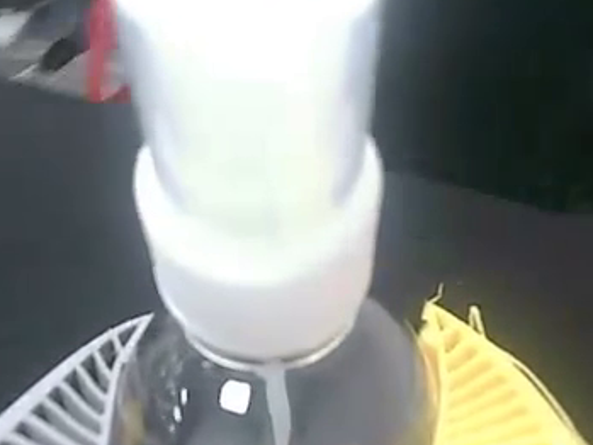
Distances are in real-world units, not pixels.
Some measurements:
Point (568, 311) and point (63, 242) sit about 239 mm from each other.
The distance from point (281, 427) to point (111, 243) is 295 mm.
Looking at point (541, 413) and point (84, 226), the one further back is point (84, 226).
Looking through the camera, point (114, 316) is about 337 mm away.
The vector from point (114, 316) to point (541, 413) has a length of 261 mm.
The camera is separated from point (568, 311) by 356 mm.
